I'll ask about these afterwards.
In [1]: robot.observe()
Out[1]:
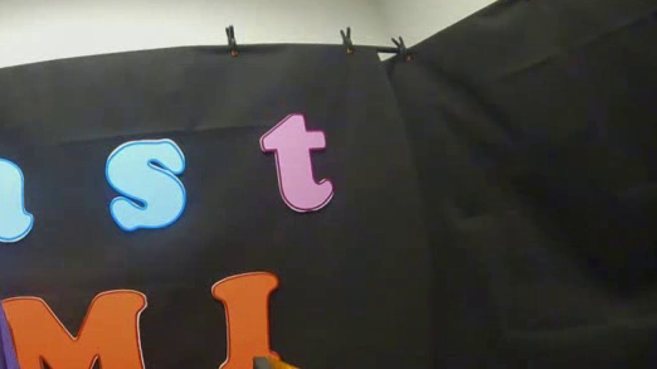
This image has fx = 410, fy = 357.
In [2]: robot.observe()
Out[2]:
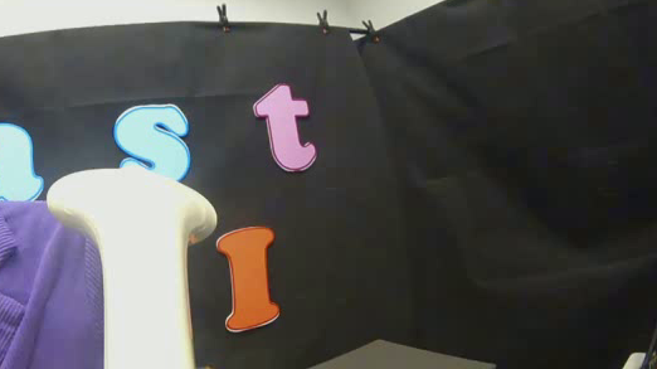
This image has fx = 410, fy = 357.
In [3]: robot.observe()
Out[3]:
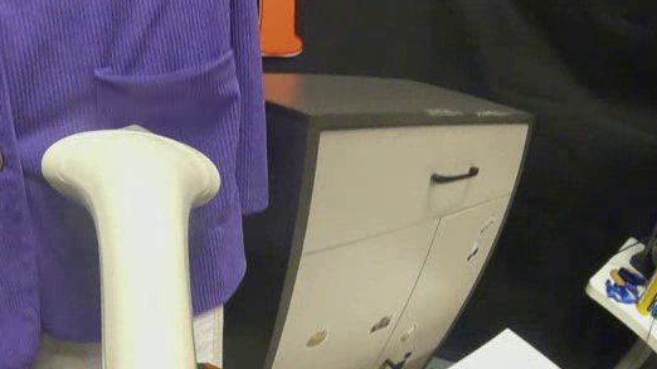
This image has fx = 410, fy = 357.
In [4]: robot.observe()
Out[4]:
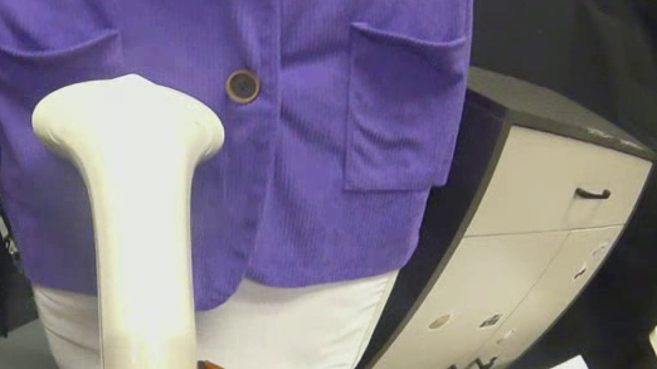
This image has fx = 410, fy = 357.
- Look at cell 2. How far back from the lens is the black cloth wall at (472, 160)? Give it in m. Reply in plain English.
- It's 1.342 meters away.
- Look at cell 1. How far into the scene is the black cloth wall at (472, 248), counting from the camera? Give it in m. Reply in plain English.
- Estimated at 1.208 meters.
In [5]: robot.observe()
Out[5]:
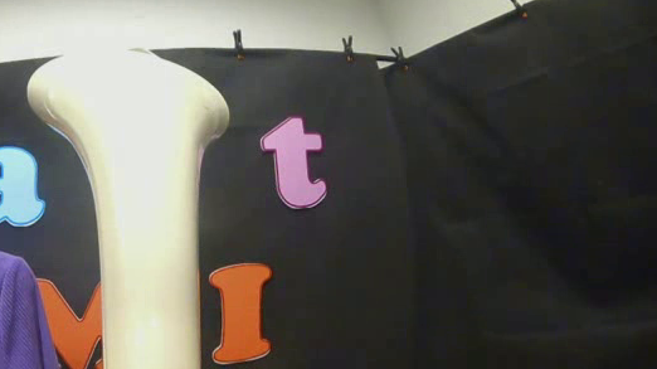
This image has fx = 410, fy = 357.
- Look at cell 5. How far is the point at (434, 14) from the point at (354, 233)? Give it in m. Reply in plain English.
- approx 1.233 meters
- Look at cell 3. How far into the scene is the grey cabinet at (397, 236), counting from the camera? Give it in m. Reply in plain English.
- I'd say 0.570 meters.
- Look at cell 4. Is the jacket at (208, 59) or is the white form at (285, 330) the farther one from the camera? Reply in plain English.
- Farther: the white form
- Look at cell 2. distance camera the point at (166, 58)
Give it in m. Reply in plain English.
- Looks like 1.062 meters.
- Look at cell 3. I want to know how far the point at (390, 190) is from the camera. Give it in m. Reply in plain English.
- Roughly 0.507 meters.
